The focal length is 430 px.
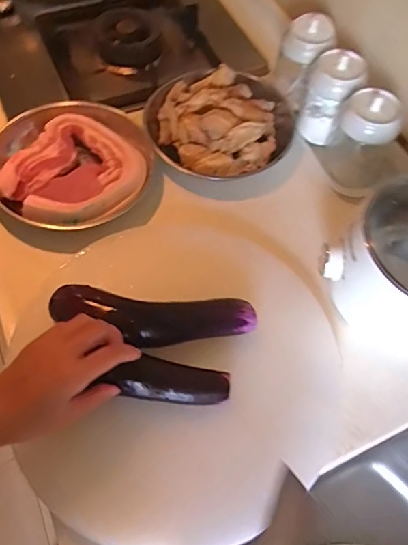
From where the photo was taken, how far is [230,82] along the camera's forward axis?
0.68 metres

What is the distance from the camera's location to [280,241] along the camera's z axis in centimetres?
57.2

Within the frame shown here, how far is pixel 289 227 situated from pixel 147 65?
0.39 metres

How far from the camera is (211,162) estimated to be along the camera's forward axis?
62.2 centimetres

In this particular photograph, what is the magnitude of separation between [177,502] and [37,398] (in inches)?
7.86

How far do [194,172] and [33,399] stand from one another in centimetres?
39.1

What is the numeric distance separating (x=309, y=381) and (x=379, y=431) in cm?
9.0

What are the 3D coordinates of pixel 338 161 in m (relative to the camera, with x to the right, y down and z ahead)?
(0.197, -0.163, 0.634)

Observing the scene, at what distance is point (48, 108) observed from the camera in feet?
2.12

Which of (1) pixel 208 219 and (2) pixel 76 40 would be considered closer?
(1) pixel 208 219

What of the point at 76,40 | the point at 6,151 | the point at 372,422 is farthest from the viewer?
the point at 76,40

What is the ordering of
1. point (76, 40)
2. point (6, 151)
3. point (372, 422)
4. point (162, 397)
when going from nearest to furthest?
1. point (162, 397)
2. point (372, 422)
3. point (6, 151)
4. point (76, 40)

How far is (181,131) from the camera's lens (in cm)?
64.3

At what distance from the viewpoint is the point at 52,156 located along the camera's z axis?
620 mm

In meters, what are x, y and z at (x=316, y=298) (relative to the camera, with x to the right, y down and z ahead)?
(0.138, 0.031, 0.527)

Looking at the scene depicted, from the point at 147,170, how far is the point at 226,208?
123 mm

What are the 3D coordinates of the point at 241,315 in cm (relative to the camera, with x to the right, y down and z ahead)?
(4.2, 4.8, 47.8)

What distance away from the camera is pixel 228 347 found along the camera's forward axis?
0.53 metres

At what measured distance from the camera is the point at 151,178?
23.81 inches

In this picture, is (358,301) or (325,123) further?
(325,123)

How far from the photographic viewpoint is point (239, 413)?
0.50 metres

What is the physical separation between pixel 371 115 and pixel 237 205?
0.21 m

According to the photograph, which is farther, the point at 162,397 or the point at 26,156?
the point at 26,156
